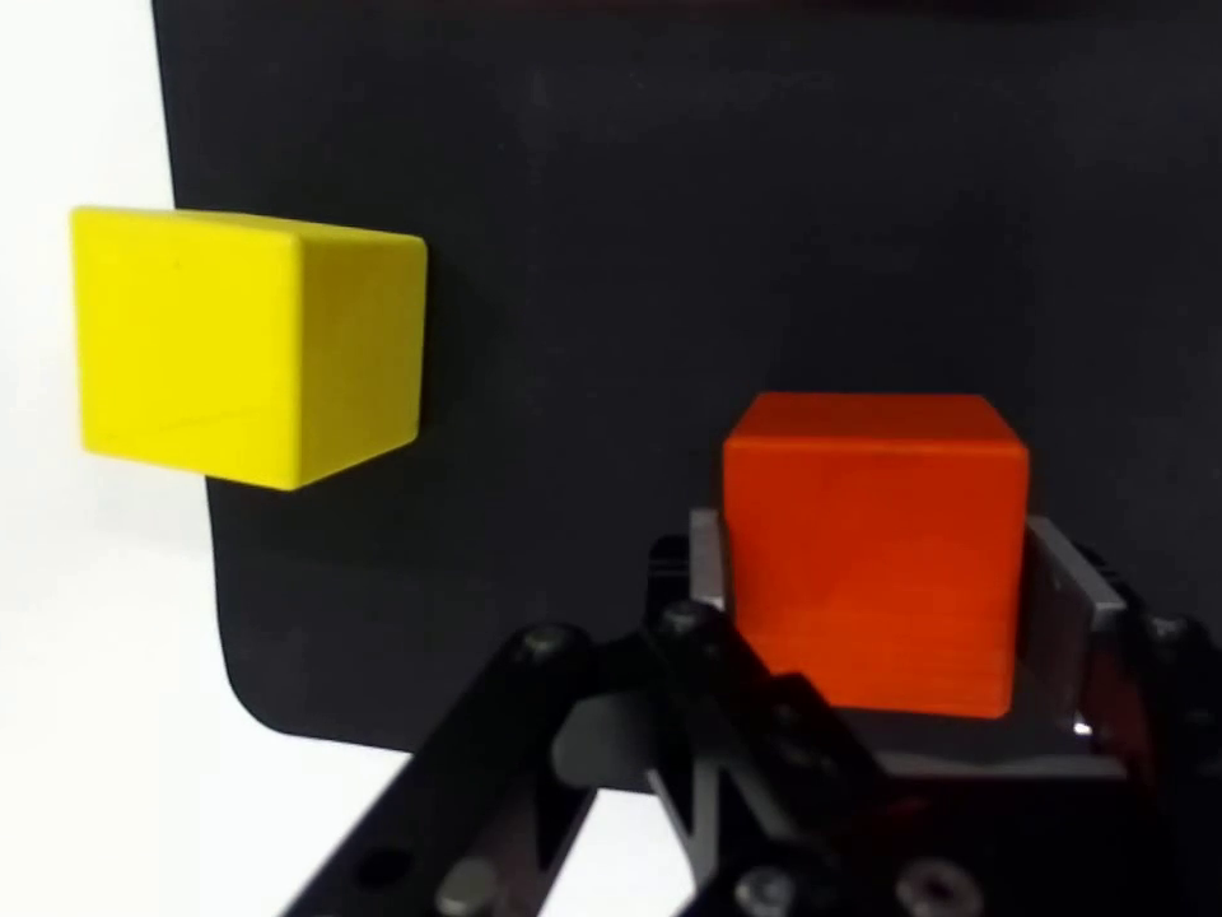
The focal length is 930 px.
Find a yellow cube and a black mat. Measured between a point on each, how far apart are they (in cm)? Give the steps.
Yellow cube: at (224, 345), depth ≈ 17.7 cm
Black mat: at (607, 205), depth ≈ 21.0 cm
Gap across the image ≈ 7.8 cm
Depth gap = 21.0 - 17.7 = 3.3 cm
Straight-line distance = sqrt(gap across the image^2 + depth gap^2) = sqrt(7.8^2 + 3.3^2) = 8.5 cm
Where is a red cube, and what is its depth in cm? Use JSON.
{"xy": [871, 547], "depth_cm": 15.9}
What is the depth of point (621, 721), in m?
0.12
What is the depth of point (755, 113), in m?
0.20
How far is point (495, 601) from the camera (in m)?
0.24
